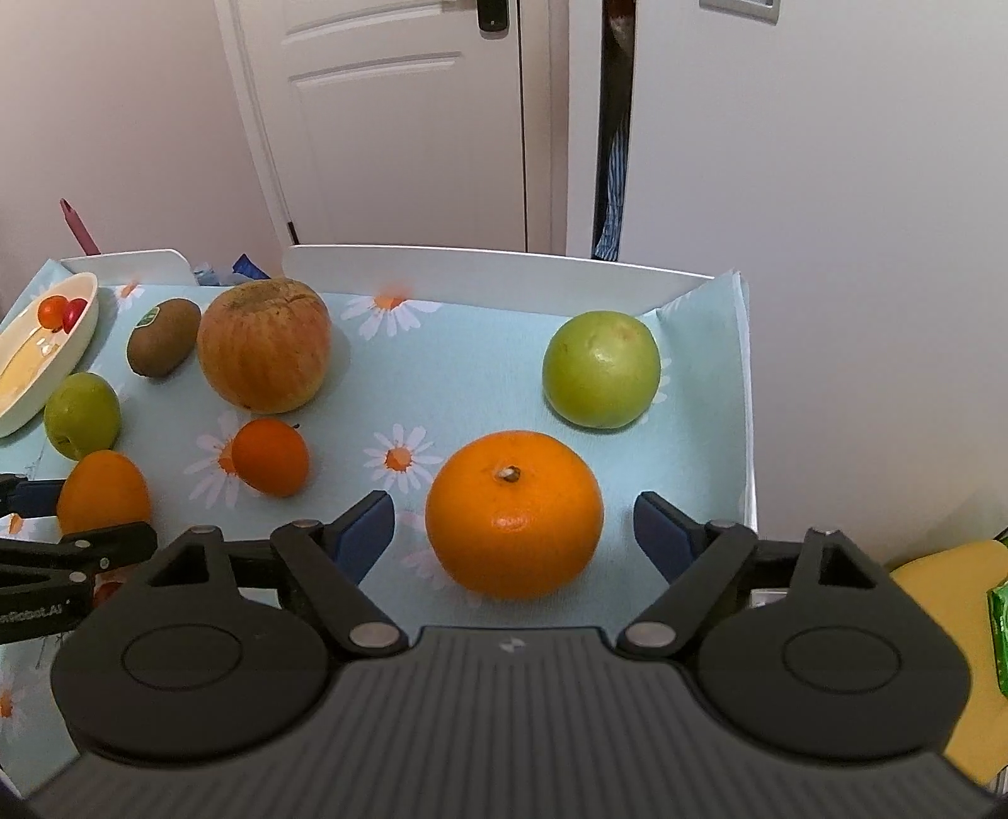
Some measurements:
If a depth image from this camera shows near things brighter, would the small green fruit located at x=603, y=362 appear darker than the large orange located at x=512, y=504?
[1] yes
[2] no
[1] yes
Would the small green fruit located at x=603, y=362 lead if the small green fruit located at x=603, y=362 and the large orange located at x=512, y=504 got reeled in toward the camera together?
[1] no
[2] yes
[1] no
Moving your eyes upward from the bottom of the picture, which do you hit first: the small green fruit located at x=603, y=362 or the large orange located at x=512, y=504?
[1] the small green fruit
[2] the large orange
[2] the large orange
